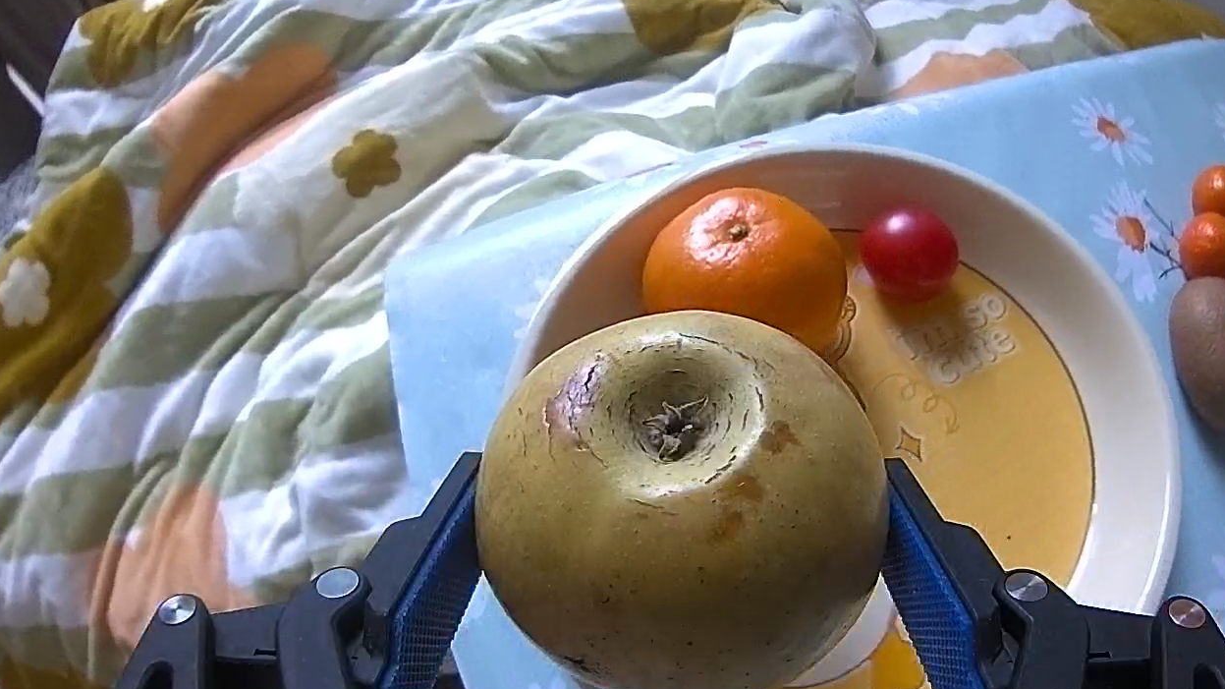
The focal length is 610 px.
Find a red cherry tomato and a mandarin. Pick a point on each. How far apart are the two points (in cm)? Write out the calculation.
Red cherry tomato: pixel (908, 255), depth ~ 18.4 cm
Mandarin: pixel (742, 270), depth ~ 15.7 cm
Gap across the image ~ 5.7 cm
Depth gap = 18.4 - 15.7 = 2.7 cm
Total distance = sqrt(gap across the image**2 + depth gap**2) = sqrt(5.7**2 + 2.7**2) = 6.3 cm
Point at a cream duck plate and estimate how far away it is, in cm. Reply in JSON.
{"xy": [1130, 393], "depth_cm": 15.4}
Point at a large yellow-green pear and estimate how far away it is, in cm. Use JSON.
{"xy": [679, 506], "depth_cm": 7.1}
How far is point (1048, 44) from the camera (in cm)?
53.4
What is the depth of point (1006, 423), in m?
0.174
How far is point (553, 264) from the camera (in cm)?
22.7
